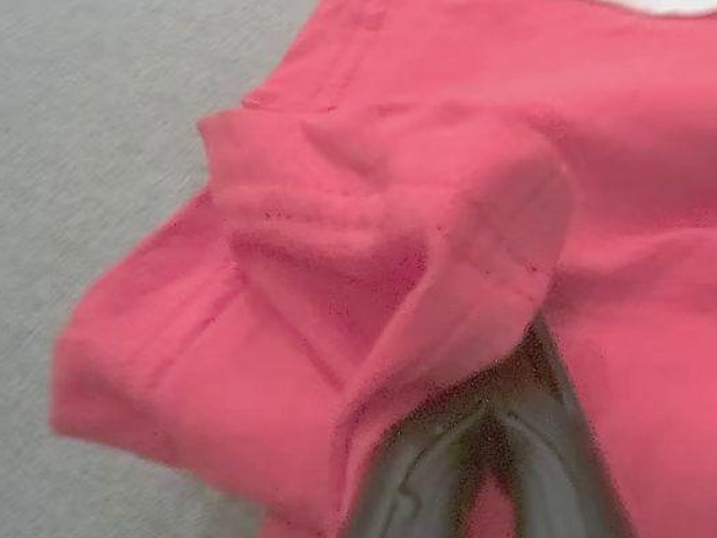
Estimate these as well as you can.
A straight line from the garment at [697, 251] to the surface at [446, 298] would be 1.6 in long.
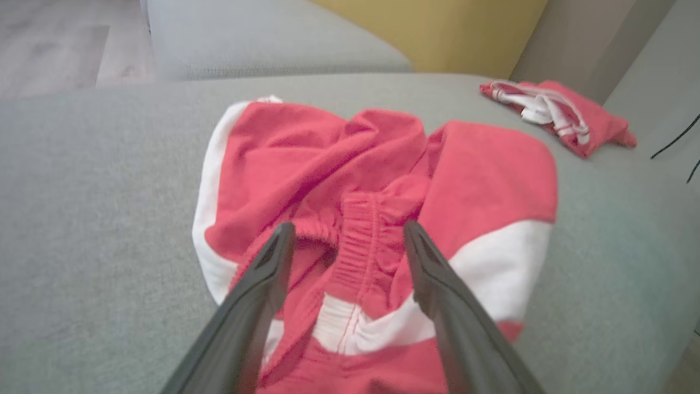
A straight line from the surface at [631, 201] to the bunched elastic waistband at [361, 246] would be 13.4 in long.
